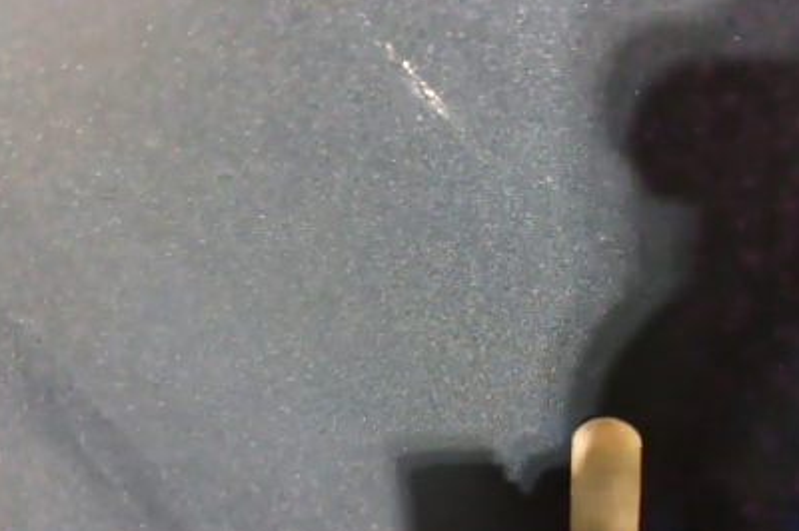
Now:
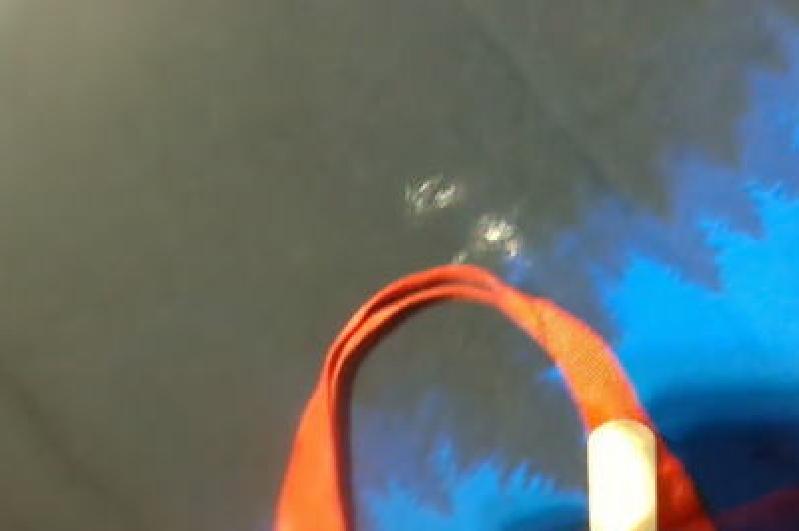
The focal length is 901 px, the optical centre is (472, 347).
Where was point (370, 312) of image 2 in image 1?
out of view
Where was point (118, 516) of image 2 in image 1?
out of view
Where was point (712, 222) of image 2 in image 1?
out of view
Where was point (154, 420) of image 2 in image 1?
out of view
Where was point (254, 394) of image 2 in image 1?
out of view
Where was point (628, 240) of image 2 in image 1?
out of view
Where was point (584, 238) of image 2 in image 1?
out of view
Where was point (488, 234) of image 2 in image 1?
out of view
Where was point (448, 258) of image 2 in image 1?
out of view
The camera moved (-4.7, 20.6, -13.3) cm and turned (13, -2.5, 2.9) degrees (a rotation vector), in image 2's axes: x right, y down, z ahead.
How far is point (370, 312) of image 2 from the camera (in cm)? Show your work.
Same point in image 1: out of view, so can't triangulate
Depth ≈ 33.7 cm
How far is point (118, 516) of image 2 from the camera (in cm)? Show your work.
Same point in image 1: out of view, so can't triangulate
Depth ≈ 35.9 cm
